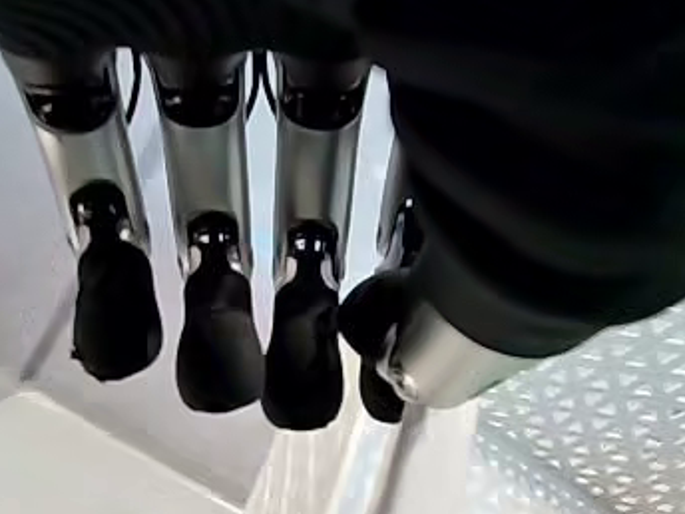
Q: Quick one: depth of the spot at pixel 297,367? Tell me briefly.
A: About 0.108 m from the camera.
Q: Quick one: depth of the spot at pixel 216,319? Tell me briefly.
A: About 0.112 m from the camera.
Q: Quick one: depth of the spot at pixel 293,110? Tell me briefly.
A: About 0.113 m from the camera.
